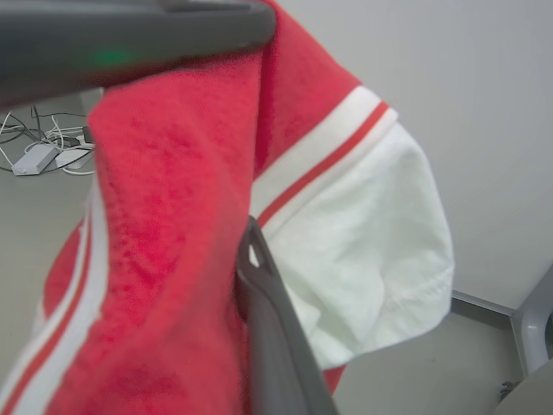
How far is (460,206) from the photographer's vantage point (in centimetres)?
61.4

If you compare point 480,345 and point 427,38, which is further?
point 480,345

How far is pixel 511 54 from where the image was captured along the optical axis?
1.561ft

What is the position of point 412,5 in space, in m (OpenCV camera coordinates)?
(0.193, -0.289, 0.484)

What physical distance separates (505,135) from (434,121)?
4.04 inches

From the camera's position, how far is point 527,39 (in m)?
0.461

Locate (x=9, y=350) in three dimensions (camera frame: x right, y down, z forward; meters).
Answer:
(-0.506, 0.275, 0.554)

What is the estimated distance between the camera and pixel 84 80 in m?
0.062

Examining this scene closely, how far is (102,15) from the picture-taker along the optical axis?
58mm

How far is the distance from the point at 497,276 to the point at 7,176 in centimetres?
140.9

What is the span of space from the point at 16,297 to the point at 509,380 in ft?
3.327

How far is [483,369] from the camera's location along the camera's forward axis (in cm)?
66.0

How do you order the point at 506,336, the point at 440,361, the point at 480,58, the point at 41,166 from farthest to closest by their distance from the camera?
the point at 41,166, the point at 506,336, the point at 440,361, the point at 480,58

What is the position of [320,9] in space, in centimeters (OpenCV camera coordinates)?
(6.8, -31.3, 52.5)

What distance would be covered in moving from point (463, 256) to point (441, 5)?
1.428ft

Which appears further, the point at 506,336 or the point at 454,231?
the point at 506,336

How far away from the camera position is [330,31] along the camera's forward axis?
536mm

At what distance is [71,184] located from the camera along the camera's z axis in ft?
3.317

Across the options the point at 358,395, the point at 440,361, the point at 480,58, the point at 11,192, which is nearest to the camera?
the point at 480,58

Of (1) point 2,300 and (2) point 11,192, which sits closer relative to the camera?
(1) point 2,300

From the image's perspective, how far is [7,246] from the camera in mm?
763

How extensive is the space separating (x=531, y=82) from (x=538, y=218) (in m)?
0.227

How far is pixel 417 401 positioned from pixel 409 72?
554mm
